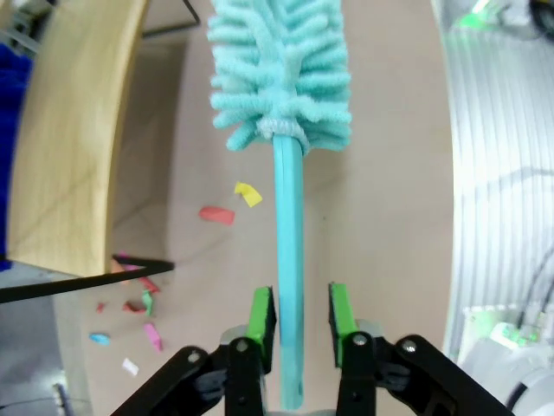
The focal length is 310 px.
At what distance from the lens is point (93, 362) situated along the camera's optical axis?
457 mm

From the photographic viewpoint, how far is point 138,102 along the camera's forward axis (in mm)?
468

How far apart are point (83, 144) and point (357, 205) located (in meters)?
0.35

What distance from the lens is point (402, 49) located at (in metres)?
0.41

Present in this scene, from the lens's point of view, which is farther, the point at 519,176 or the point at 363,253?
the point at 519,176

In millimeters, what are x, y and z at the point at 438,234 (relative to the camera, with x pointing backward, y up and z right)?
(-391, -29, 215)

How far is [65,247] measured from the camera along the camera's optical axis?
0.960 feet

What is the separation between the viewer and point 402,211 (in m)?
0.40

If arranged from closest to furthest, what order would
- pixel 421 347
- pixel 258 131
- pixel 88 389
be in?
pixel 421 347 → pixel 258 131 → pixel 88 389

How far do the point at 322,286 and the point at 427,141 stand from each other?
0.810 feet

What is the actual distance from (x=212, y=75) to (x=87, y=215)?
11.24 inches

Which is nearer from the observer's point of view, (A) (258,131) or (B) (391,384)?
(B) (391,384)

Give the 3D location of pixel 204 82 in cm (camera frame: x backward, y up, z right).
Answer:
(-45.1, 20.2, -11.7)

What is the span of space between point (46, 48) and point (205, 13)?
0.28 metres

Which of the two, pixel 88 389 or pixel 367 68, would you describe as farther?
pixel 88 389

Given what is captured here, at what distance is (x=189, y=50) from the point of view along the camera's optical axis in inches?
18.07

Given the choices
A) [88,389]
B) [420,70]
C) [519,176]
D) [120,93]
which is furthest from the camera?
[519,176]

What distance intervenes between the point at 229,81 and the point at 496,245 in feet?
1.93

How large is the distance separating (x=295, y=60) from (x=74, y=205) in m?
0.29

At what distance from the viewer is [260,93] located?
0.413 feet

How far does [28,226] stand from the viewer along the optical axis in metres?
0.30

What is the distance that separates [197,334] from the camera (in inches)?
16.94

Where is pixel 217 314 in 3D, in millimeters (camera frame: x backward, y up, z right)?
(-428, -144, -89)
